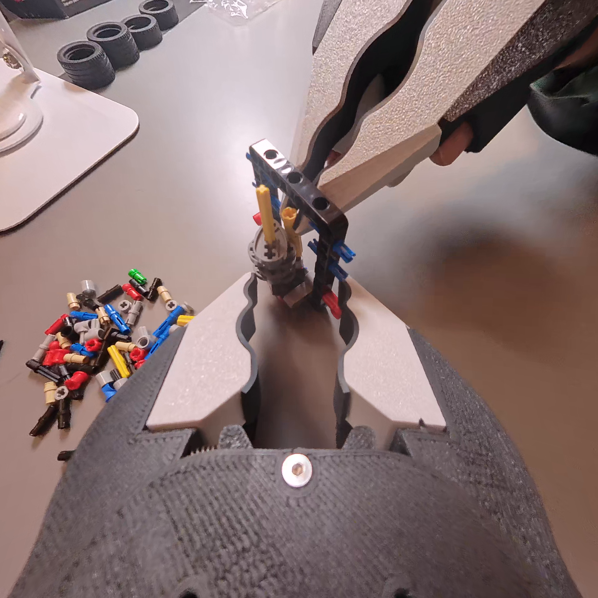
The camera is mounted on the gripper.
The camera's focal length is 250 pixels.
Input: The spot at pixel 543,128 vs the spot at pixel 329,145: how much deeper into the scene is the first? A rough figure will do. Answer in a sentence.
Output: The extra depth of the spot at pixel 543,128 over the spot at pixel 329,145 is 13 cm.
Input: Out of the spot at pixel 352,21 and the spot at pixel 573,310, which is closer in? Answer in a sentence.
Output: In this photo, of the spot at pixel 352,21 and the spot at pixel 573,310, the one closer to the camera is the spot at pixel 352,21.
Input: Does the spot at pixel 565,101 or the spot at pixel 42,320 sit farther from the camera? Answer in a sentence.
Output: In this photo, of the spot at pixel 565,101 and the spot at pixel 42,320, the more distant one is the spot at pixel 565,101.
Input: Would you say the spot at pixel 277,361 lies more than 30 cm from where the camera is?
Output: no
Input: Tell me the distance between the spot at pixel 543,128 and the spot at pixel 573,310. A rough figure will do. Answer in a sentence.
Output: The distance separating the spot at pixel 543,128 and the spot at pixel 573,310 is roughly 19 cm.
